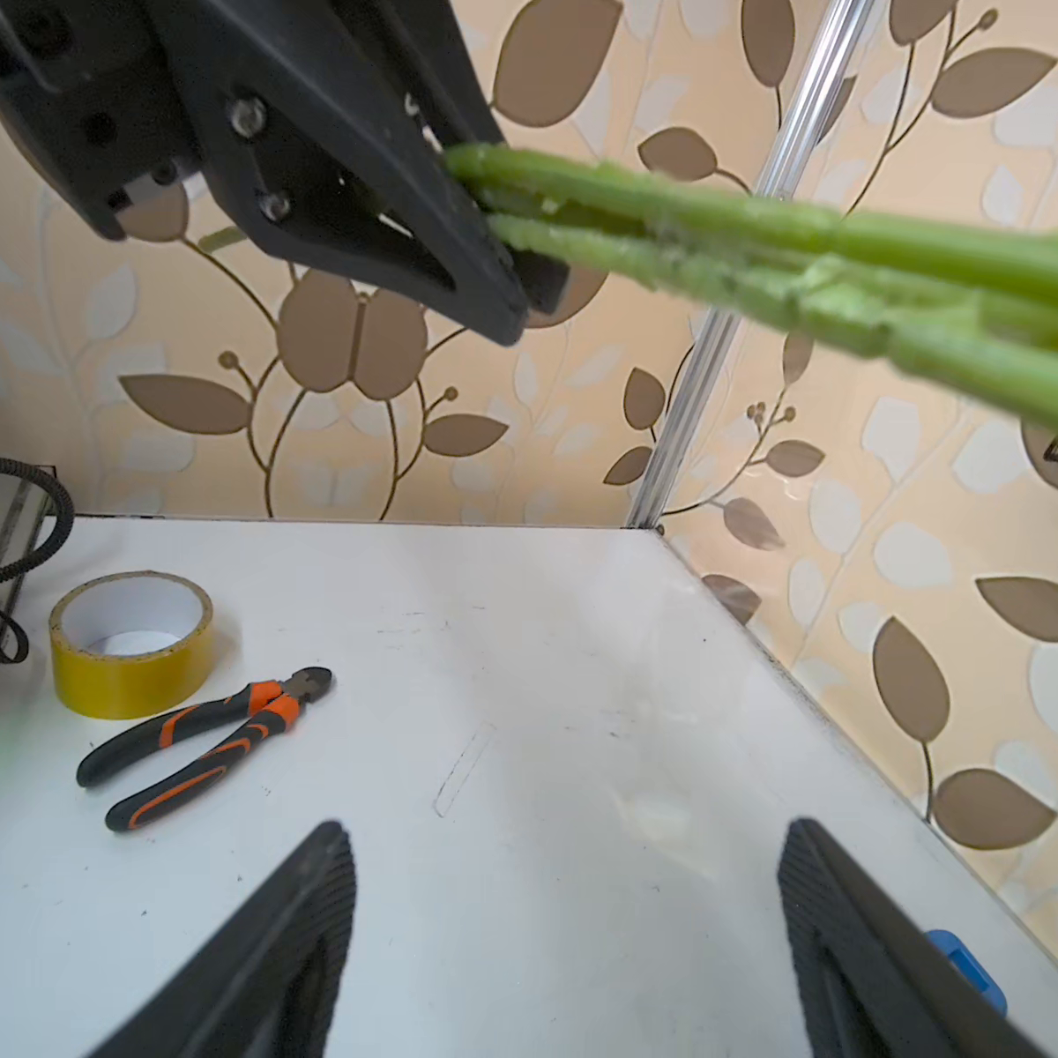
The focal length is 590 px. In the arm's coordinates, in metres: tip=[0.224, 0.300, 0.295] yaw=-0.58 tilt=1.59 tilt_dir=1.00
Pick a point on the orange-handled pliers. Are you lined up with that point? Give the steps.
Orange-handled pliers: at (272, 709)
Spot straight below the gripper: below the picture
Gap right in the picture: about -0.142 m
Gap up in the picture: about 0.266 m
Picture right, in the arm's axes = (cos(yaw), sin(yaw)) = (cos(-0.58), sin(-0.58)) = (0.836, -0.548)
Picture up, in the arm's axes = (-sin(yaw), cos(yaw)) = (0.548, 0.836)
Move = gap right * picture right + gap up * picture up = -0.142 * (0.836, -0.548) + 0.266 * (0.548, 0.836) = (0.027, 0.300) m
New position = tip + move = (0.224, 0.300) + (0.027, 0.300) = (0.251, 0.600) m
Distance to move = sqrt(0.027^2 + 0.300^2) = 0.301 m
Lined up (within 0.02 m)? 0.301 >= 0.02, so no
